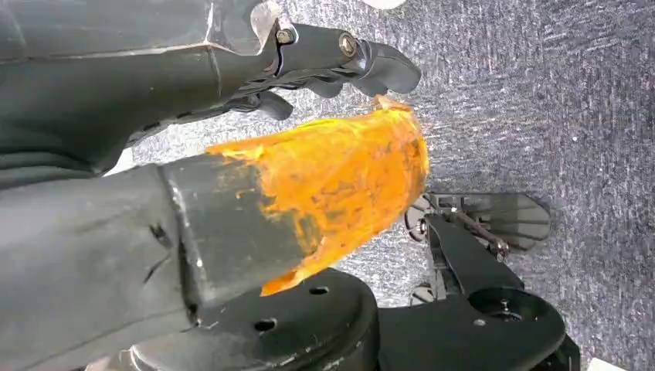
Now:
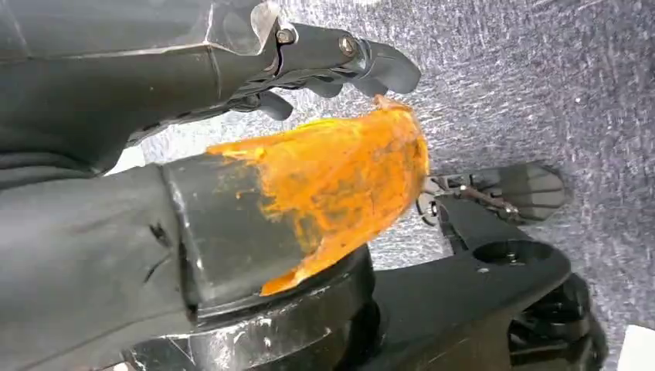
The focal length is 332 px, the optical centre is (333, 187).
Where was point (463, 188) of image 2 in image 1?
[453, 210]
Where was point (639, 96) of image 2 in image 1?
[633, 143]
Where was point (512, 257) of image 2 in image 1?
[505, 305]
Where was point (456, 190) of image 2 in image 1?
[446, 210]
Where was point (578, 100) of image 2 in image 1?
[575, 139]
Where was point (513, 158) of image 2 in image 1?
[505, 186]
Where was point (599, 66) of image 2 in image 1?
[599, 108]
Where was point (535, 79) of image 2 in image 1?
[537, 112]
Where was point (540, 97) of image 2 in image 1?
[539, 131]
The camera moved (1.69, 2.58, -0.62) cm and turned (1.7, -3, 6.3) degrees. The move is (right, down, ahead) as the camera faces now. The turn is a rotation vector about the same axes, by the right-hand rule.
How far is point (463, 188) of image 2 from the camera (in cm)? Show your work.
In image 1: (453, 210)
Lens distortion: small
With the camera's turn undone = (453, 210) rotated by (-1.7, 3, -6.3) degrees = (476, 206)
Shift in y = 206 − 188 = 18 px
Pixels from centre = 206 − 187 = 19 px
Depth = (focal length × move down − pixels from centre × move ahead) / shift = (332 × 2.58 − 19 × (-0.62)) / 18 = (856.56 − (-11.78)) / 18 = 868.34 / 18 = 48.2 cm
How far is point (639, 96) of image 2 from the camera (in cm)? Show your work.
In image 1: (633, 143)
Lens distortion: small
With the camera's turn undone = (633, 143) rotated by (-1.7, 3, -6.3) degrees = (658, 116)
Shift in y = 116 − 96 = 20 px
Pixels from centre = 116 − 187 = -71 px
Depth = (focal length × move down − pixels from centre × move ahead) / shift = (332 × 2.58 − (-71) × (-0.62)) / 20 = (856.56 − 44.02) / 20 = 812.54 / 20 = 40.6 cm
